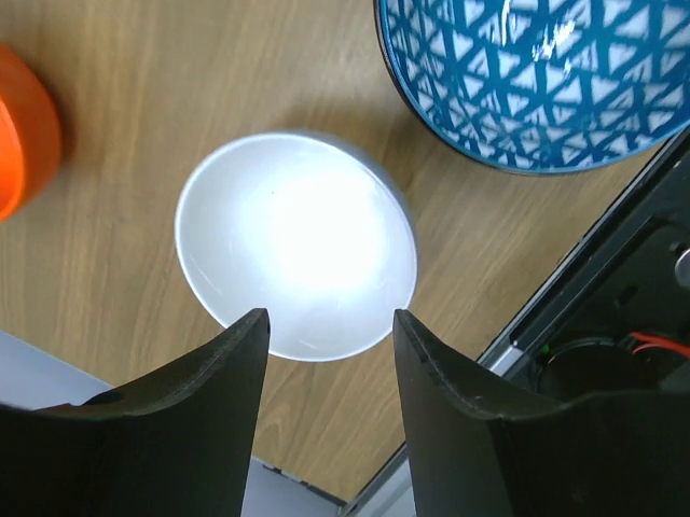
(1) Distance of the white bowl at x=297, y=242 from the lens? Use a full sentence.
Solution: Looking through the camera, the white bowl at x=297, y=242 is about 0.256 meters away.
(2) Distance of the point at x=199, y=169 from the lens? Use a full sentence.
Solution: Looking through the camera, the point at x=199, y=169 is about 0.184 meters away.
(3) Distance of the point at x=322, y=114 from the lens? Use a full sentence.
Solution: Looking through the camera, the point at x=322, y=114 is about 0.227 meters away.
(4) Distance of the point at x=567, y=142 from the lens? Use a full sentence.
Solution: Looking through the camera, the point at x=567, y=142 is about 0.153 meters away.
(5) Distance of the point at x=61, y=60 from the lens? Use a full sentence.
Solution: Looking through the camera, the point at x=61, y=60 is about 0.244 meters away.
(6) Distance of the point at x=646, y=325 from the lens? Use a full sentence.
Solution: Looking through the camera, the point at x=646, y=325 is about 0.247 meters away.
